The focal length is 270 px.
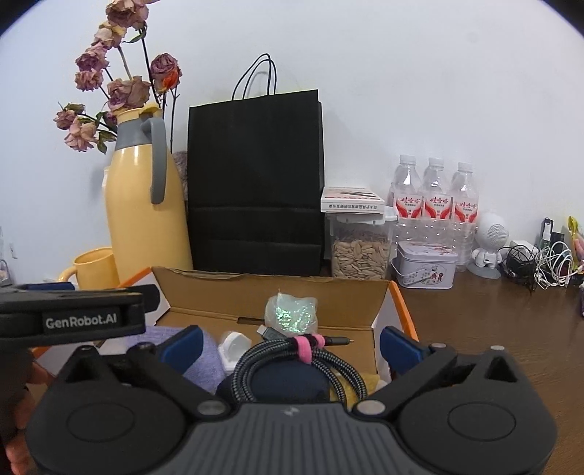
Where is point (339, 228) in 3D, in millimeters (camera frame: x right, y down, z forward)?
(78, -58, 441)

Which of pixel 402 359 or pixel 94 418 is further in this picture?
pixel 402 359

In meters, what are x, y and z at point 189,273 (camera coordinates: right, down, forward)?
(-0.139, 0.014, 0.348)

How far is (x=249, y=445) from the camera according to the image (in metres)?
0.043

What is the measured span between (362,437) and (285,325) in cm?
23.1

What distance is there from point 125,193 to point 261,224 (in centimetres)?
24.0

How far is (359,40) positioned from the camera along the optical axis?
16.13 inches

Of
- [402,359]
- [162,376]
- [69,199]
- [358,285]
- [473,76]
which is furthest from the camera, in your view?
[69,199]

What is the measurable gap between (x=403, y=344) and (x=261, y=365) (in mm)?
94

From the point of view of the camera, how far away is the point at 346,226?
17.18 inches

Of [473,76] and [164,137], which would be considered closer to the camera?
[164,137]

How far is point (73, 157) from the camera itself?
62.4 cm

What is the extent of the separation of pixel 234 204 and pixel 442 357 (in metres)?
0.451

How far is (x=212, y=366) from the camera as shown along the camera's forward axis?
0.242m

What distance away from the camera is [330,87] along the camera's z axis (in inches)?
18.31

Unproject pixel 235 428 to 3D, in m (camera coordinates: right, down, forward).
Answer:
(-0.012, 0.034, 0.048)

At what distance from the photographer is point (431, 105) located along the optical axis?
17.20 inches

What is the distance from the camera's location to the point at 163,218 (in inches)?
14.78

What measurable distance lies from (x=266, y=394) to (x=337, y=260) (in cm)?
34.2

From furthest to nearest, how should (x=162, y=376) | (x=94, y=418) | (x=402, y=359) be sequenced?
(x=402, y=359)
(x=162, y=376)
(x=94, y=418)

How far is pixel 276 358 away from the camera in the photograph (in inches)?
6.89

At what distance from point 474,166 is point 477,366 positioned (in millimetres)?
569
